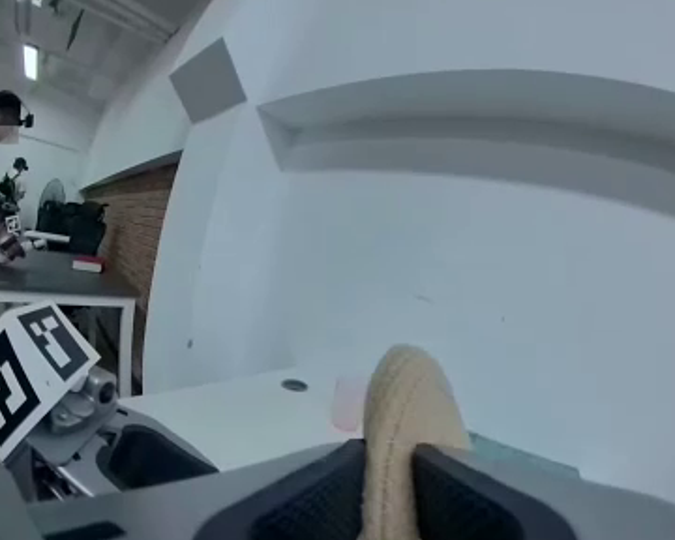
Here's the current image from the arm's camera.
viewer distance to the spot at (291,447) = 17.1 inches
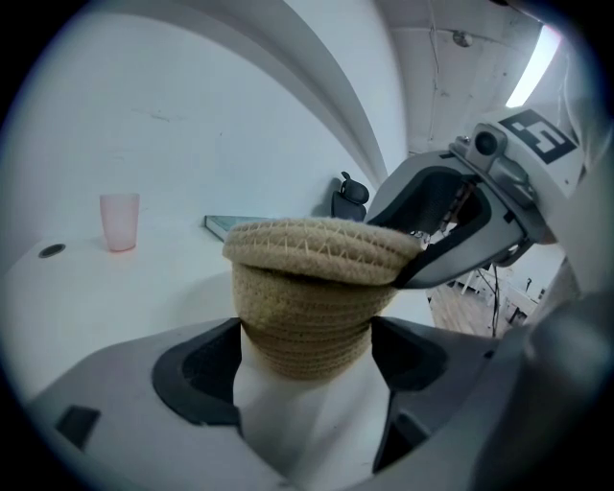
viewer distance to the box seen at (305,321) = 2.4 inches
